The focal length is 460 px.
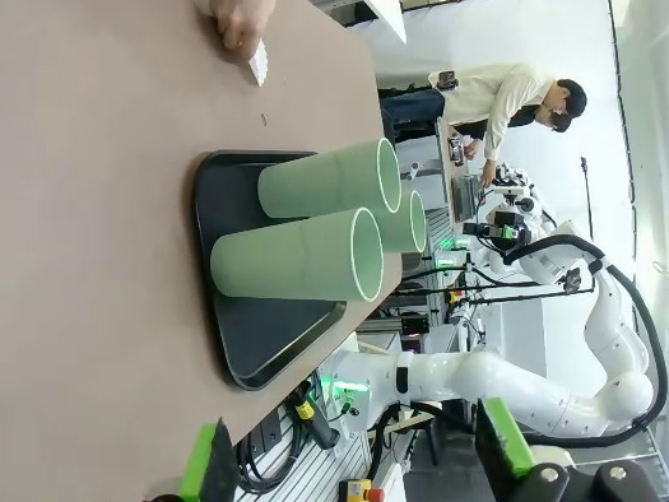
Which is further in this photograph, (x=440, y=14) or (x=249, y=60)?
(x=440, y=14)

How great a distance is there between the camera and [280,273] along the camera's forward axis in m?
0.40

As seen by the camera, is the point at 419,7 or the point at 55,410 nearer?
the point at 55,410

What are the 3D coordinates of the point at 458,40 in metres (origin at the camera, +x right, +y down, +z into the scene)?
(1.026, -1.780, 3.526)

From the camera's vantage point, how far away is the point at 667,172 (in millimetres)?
3670

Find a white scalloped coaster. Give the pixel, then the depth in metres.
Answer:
[259,63], 0.557 metres

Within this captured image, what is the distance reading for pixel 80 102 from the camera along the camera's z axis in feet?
1.00

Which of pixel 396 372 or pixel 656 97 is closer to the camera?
pixel 396 372

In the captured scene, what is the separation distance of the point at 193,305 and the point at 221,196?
12.1 cm

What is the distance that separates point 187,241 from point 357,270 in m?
0.17

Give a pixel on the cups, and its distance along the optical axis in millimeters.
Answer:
[301, 255], 392 millimeters

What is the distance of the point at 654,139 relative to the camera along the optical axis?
3738mm

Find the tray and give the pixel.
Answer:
(263, 343)

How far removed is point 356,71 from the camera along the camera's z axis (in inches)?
40.91

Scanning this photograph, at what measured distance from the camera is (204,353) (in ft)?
1.45

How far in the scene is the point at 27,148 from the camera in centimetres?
25.8

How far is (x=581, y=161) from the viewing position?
3.63 metres

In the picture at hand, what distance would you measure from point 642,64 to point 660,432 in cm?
377.3

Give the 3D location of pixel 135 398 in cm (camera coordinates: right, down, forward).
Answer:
(-16.4, 12.0, 34.3)

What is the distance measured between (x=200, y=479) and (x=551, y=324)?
385.8 centimetres
